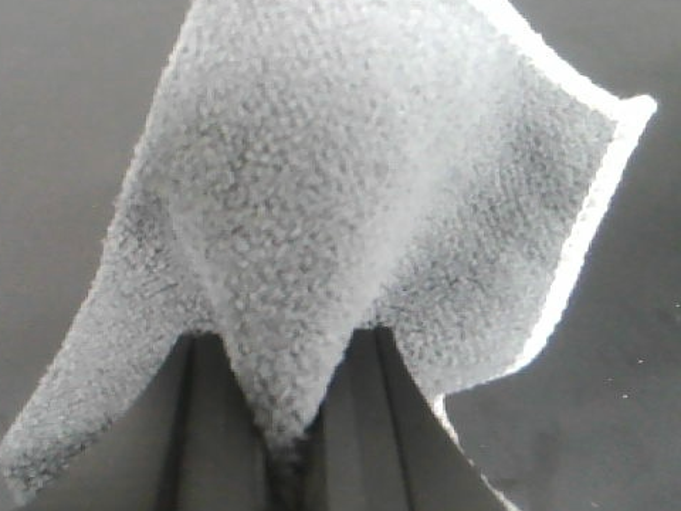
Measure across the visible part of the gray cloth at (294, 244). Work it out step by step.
Real size ≈ 8.8 cm
Edge pixels: (126, 172), (541, 351)
Apparent size = √((541 − 126)² + (351 − 172)²) = 452 px
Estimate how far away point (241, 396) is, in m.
0.09
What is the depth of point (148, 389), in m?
0.09
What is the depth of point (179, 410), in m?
0.09
